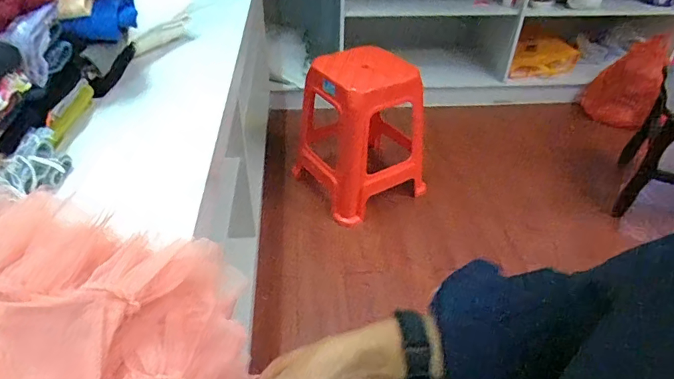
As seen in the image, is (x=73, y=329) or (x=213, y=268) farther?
(x=213, y=268)

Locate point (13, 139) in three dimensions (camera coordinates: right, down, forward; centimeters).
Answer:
(-39.6, -6.1, 54.3)

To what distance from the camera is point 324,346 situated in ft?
1.334

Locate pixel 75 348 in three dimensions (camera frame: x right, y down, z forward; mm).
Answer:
(-202, 123, 343)

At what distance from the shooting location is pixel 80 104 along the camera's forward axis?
28.72 inches

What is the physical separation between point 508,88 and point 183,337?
2.339m

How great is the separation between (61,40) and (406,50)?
2010 millimetres

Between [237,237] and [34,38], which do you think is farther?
[237,237]

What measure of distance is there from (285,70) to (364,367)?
6.392 ft

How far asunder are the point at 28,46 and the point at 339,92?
0.951m

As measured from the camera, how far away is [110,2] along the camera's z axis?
28.81 inches

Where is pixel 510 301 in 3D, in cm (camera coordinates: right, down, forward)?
(15.7, 10.1, 40.1)

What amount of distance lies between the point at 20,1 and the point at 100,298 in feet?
1.583

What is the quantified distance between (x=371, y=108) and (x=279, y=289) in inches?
25.16

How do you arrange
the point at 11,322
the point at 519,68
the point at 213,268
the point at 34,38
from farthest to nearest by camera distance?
the point at 519,68 > the point at 34,38 > the point at 213,268 > the point at 11,322

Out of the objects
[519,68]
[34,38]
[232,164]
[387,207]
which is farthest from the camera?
[519,68]

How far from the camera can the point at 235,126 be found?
1161mm

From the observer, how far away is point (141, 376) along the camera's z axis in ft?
1.182

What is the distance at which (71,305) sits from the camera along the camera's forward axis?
354 millimetres

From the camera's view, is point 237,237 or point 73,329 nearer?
point 73,329

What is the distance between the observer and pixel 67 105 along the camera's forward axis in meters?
0.692

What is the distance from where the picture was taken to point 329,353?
1.323ft

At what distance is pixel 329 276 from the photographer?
1.491 meters
